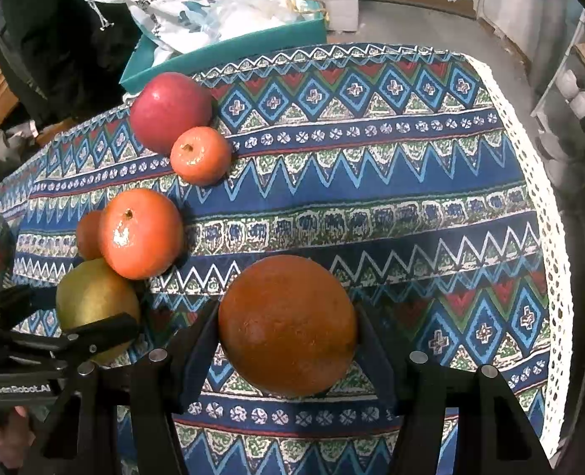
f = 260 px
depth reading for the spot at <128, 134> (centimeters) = 23
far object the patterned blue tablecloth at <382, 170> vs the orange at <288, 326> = patterned blue tablecloth
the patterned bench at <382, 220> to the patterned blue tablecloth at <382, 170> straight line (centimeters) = 4
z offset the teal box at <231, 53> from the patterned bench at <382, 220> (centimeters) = 14
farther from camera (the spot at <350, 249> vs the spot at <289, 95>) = spot at <289, 95>
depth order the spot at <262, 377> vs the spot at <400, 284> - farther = spot at <400, 284>
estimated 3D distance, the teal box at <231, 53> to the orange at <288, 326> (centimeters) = 39
